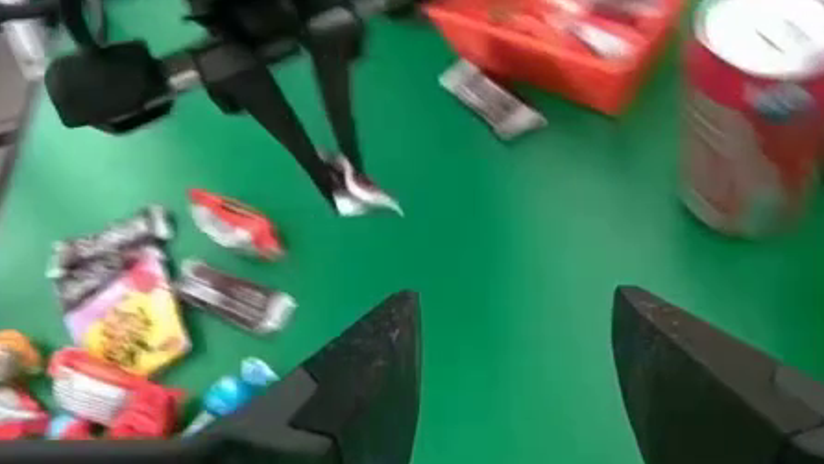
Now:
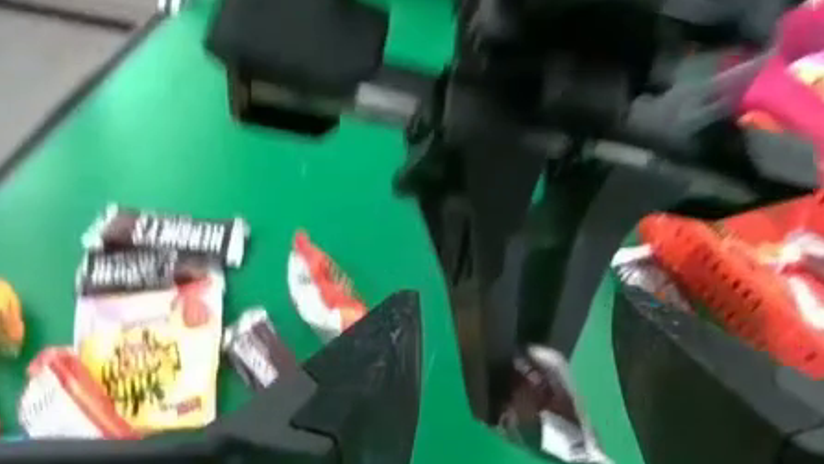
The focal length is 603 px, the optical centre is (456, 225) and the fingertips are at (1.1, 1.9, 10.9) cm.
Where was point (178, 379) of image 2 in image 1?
[153, 330]
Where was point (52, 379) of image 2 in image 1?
[68, 372]
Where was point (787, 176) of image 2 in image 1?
out of view
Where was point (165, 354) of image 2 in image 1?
[136, 317]
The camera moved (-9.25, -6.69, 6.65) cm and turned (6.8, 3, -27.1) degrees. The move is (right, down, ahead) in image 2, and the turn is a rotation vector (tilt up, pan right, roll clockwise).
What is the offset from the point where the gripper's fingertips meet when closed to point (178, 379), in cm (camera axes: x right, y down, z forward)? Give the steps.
Same point in image 1: (153, 330)
Lens distortion: small
Corrected for the turn = (153, 330) rotated by (-6.8, -3, 27.1) degrees = (77, 241)
Disparity in y = 241 - 379 = -138 px
Pixels from centre = 241 - 225 = 16 px
Depth = (focal length * move down - pixels from centre * move ahead) / disparity = (603 * (-6.69) - 16 * 6.65) / (-138) = (-4034.07 - 106.4) / (-138) = -4140.47 / (-138) = 30.0 cm
Right of the camera ≈ -13.9 cm
Down from the camera ≈ 7.8 cm
Offset = (right, down, depth) - fingertips = (-13.9, 7.8, 30.0) - (1.1, 1.9, 10.9) = (-15.0, 5.9, 19.1) cm
Between the fingers? no
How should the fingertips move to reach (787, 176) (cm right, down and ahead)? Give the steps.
Same point in image 1: out of view, so can't triangulate
Estimated depth ≈ 18.2 cm
Right of the camera = (x - centre x) * depth / focal length = (787 - 456) * 18.2 / 603 = 10.0 cm
Down from the camera = (y - centre y) * depth / focal length = (176 - 225) * 18.2 / 603 = -1.5 cm
Offset = (right, down, depth) - fingertips = (10.0, -1.5, 18.2) - (1.1, 1.9, 10.9) = (8.9, -3.4, 7.3) cm
Between the fingers? no
